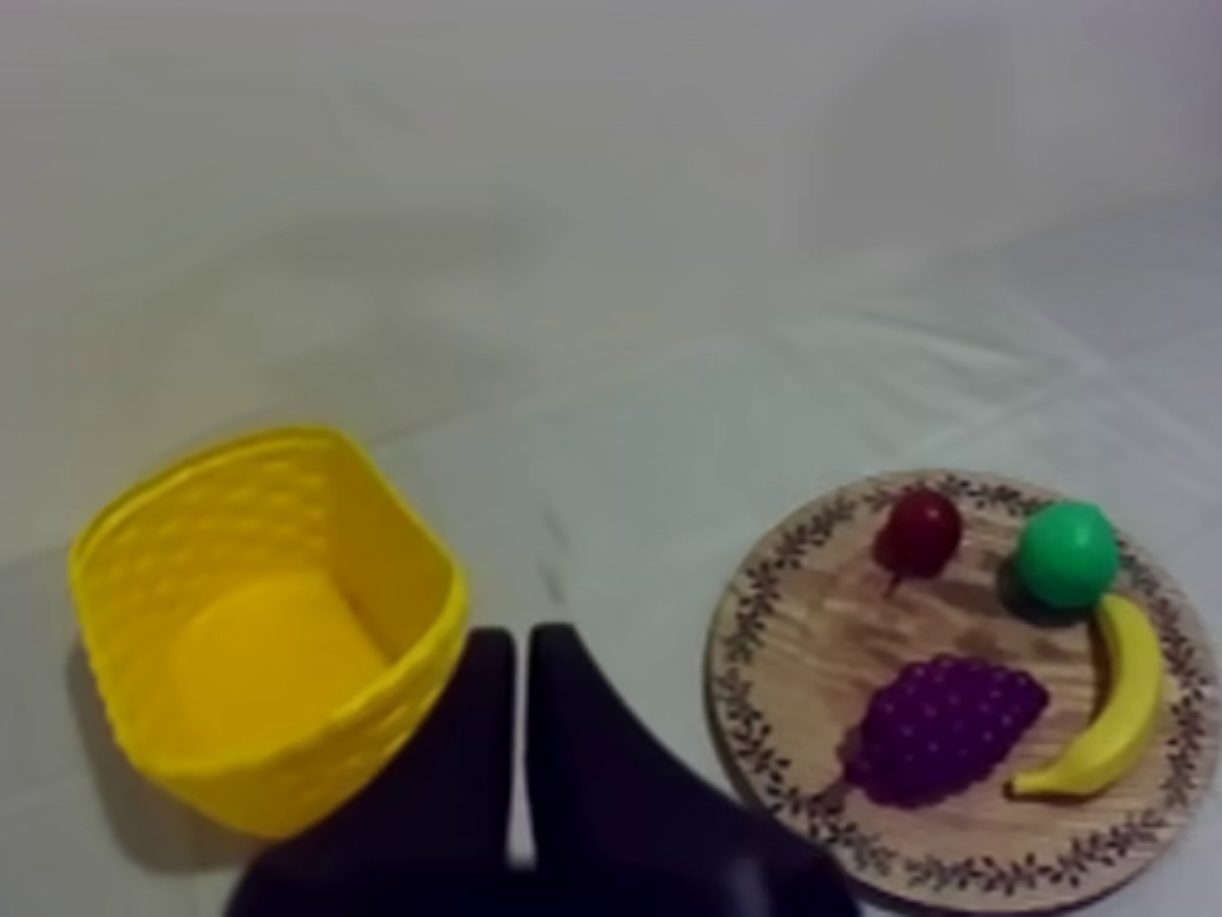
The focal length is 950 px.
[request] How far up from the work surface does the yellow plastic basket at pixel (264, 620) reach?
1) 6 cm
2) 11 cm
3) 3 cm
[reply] 2)
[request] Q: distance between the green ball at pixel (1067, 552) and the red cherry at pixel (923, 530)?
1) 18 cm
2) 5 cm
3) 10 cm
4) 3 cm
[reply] 3)
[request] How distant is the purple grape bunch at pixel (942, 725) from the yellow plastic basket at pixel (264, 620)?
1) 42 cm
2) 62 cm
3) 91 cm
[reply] 1)
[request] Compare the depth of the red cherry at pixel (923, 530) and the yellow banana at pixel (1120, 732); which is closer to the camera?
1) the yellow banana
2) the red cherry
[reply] 1)
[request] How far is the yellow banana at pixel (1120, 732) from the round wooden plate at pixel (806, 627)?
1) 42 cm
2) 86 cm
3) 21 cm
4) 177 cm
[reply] 3)
